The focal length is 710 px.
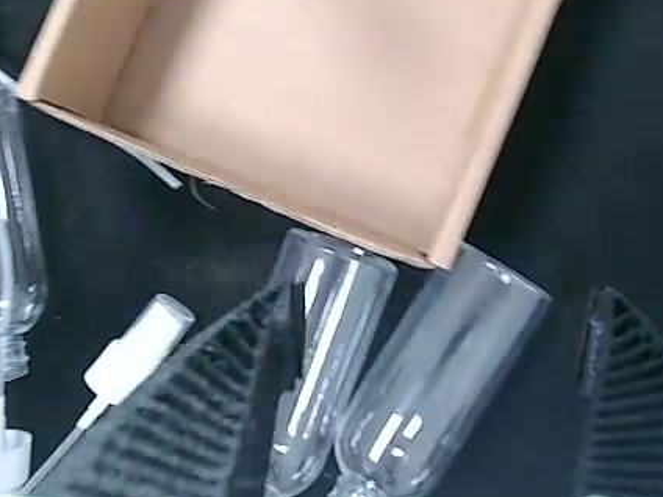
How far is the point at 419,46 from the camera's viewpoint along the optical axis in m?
0.285

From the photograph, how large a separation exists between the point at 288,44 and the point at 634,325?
0.214m

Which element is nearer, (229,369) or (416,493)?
(229,369)

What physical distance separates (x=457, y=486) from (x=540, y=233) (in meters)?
0.106

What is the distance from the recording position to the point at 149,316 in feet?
0.933

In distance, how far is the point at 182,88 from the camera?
0.295 metres

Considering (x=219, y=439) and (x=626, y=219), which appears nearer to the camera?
(x=219, y=439)

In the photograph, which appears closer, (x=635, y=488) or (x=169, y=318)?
(x=635, y=488)

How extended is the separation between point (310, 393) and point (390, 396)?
0.116ft

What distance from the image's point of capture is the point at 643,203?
0.275 metres

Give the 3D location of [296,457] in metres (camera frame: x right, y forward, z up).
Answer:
(-0.013, 0.271, -0.077)

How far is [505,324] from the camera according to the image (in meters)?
0.275

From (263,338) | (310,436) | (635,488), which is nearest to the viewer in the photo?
(635,488)

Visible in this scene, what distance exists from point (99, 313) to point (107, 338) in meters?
0.011

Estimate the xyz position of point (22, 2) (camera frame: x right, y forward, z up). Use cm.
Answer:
(-13.1, 30.4, 10.5)

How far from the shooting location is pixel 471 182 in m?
0.233

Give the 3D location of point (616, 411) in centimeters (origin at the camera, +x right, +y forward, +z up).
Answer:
(3.9, 9.5, -2.2)

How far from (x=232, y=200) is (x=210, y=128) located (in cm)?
3.1

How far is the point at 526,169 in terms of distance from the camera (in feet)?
0.918

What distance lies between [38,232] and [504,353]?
0.623 feet

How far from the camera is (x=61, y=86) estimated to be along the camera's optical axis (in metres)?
0.257

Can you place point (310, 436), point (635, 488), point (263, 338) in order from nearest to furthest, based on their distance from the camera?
point (635, 488) < point (263, 338) < point (310, 436)

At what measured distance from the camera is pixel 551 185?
279 mm
